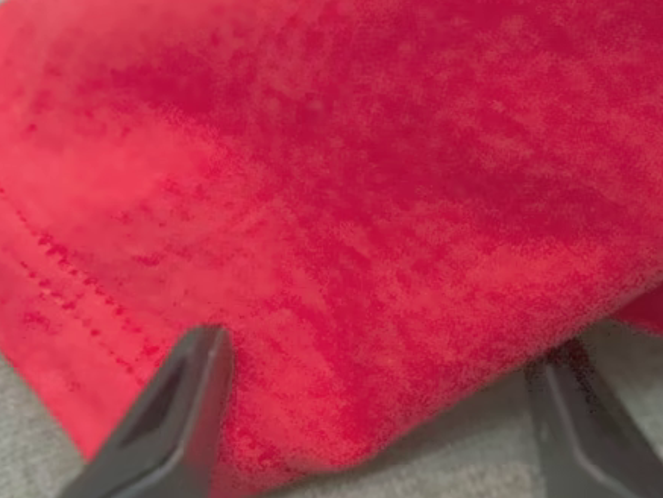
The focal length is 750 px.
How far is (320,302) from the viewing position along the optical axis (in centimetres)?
10.7

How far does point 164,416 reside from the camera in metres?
0.088

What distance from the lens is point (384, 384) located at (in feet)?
0.333

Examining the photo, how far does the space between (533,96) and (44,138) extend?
3.37 inches

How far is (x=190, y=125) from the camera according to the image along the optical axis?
119 millimetres

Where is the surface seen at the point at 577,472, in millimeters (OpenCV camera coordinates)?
(27, 24, 79)

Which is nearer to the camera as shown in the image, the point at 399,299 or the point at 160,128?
the point at 399,299

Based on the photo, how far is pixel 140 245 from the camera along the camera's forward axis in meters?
0.119

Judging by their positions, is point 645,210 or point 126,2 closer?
point 645,210

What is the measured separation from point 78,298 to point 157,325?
0.049ft

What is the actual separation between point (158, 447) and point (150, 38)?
6.6 cm

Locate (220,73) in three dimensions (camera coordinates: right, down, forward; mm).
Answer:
(-16, -25, 111)

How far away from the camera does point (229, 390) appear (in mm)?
107

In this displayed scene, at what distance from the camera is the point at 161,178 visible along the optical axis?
0.120 meters

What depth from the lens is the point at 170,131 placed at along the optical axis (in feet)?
0.396

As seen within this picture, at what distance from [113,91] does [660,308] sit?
0.091 meters

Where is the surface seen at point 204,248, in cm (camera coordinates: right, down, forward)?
(-1.9, 0.0, 11.5)

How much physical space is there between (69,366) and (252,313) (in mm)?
31

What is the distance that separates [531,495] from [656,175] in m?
0.045

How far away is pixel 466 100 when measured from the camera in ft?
0.298
